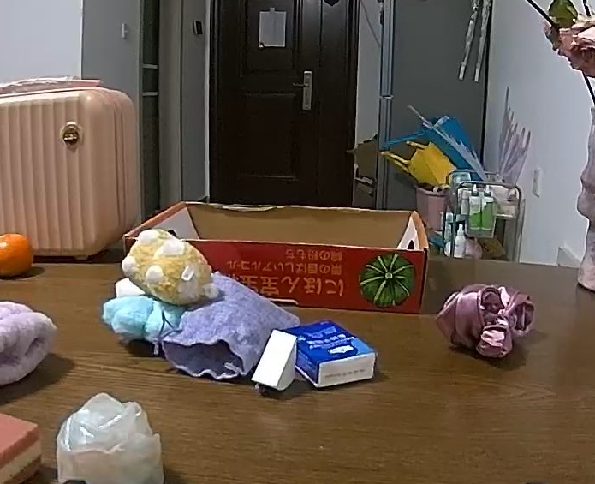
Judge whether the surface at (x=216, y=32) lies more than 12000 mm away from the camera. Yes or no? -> No
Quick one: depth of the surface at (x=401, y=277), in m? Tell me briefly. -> The surface at (x=401, y=277) has a depth from the camera of 0.665 m.
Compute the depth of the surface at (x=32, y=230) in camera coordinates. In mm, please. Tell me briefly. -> The camera sees the surface at (x=32, y=230) at a depth of 847 mm.
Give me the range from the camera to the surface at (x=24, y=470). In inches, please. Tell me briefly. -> The surface at (x=24, y=470) lies at roughly 13.9 in from the camera.
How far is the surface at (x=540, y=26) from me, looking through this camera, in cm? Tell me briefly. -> The surface at (x=540, y=26) appears at a camera distance of 208.2 cm.
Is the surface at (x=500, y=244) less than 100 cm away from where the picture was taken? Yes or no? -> No
